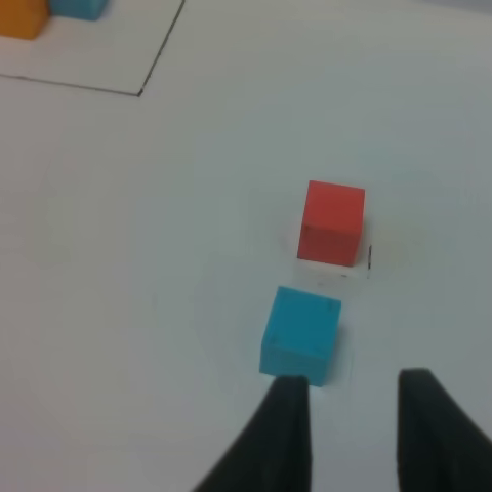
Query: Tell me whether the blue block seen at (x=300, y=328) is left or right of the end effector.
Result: Left.
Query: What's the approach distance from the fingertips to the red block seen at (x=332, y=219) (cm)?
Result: 28.4 cm.
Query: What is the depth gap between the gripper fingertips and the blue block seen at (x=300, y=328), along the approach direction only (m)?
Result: 0.216 m.
